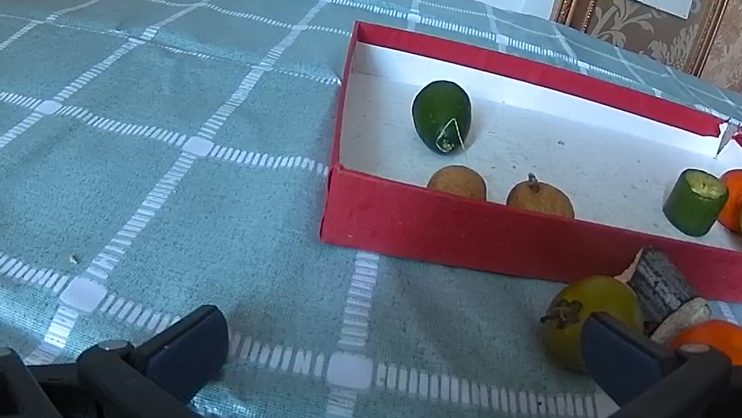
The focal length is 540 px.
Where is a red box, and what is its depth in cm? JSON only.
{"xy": [609, 143], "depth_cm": 35.0}
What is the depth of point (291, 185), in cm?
22.6
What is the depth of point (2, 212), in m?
0.161
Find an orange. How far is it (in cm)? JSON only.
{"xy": [737, 341], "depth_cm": 15.1}
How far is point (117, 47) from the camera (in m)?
0.298
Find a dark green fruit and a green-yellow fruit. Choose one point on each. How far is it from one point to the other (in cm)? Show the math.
Dark green fruit: pixel (441, 107), depth ≈ 26.6 cm
Green-yellow fruit: pixel (597, 292), depth ≈ 16.4 cm
Gap across the image ≈ 8.6 cm
Depth gap = 26.6 − 16.4 = 10.2 cm
Distance = √(gap across the image² + depth gap²) = √(8.6² + 10.2²) = 13.3 cm
